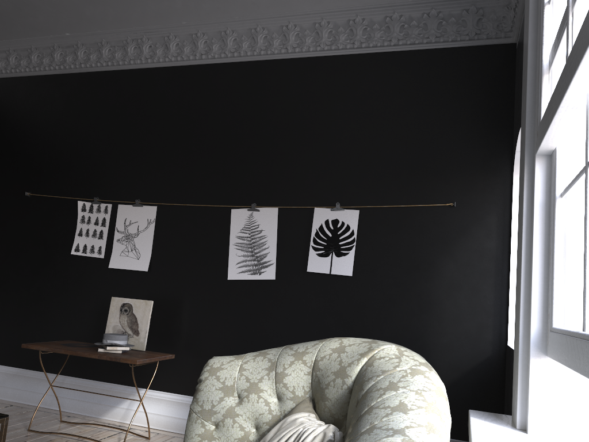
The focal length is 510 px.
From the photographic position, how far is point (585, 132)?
1.46 m

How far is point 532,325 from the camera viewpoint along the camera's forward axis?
1.79m

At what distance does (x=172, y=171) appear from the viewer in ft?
16.5

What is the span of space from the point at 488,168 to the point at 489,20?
1255 mm

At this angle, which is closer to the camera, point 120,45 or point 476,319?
point 476,319

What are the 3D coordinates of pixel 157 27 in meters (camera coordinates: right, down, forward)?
(-1.40, -2.08, 5.21)

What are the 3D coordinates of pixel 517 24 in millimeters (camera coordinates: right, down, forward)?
(1724, -1594, 3935)

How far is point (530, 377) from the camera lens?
177 cm

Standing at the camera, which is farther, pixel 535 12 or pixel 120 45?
pixel 120 45

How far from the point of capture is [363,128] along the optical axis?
14.7 feet

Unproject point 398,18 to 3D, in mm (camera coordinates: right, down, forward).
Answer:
(915, -1861, 4468)

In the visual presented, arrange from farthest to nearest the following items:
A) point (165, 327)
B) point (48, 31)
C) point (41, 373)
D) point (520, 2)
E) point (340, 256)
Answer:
point (48, 31) > point (41, 373) > point (165, 327) > point (340, 256) > point (520, 2)

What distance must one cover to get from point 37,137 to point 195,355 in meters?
3.06

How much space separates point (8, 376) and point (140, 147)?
2.73 meters

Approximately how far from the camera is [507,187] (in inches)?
160

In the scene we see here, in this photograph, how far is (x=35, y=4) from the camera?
4995mm

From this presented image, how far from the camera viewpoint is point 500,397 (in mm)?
3854

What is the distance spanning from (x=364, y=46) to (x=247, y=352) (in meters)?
2.93

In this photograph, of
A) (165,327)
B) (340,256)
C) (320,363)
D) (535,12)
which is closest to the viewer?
(535,12)

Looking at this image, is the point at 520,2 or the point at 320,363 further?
the point at 520,2

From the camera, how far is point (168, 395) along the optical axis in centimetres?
470

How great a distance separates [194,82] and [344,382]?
12.5 feet

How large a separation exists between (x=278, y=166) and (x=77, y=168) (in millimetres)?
2267
